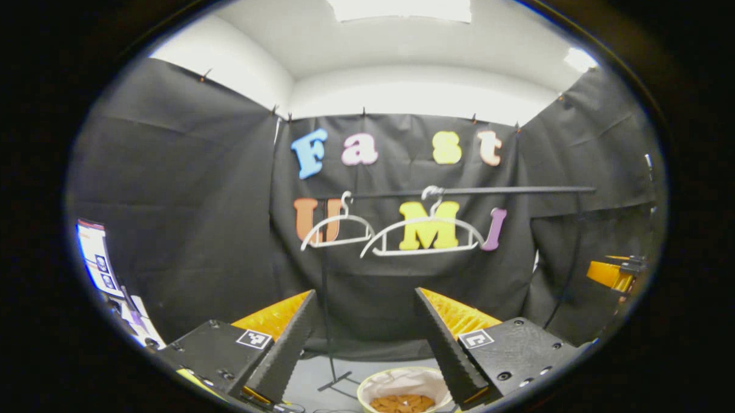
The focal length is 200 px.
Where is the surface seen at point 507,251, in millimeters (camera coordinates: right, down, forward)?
(795, 288, 867)

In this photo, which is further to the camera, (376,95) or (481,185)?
(376,95)

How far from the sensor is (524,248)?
0.815m

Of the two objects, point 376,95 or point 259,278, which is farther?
point 376,95

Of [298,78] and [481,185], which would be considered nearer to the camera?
[481,185]

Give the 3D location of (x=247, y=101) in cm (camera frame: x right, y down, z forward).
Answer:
(-83.5, -82.8, 96.2)

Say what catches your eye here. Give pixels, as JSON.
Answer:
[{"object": "lit screen", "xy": [94, 256]}, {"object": "white-lined laundry hamper", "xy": [362, 393]}, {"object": "orange-brown garment", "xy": [402, 403]}, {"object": "black rail", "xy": [514, 190]}]

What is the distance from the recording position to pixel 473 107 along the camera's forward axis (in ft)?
4.639

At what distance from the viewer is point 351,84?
5.860ft

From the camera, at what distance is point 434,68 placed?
1619 mm

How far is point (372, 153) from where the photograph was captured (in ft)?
3.806

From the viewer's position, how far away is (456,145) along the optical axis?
3.465 ft

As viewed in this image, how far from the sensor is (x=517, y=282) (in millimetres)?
777

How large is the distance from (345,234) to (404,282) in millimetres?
460

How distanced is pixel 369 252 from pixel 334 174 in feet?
1.888

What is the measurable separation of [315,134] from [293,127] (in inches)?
8.99

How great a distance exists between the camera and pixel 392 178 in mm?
1109

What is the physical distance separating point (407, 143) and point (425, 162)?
0.182 m
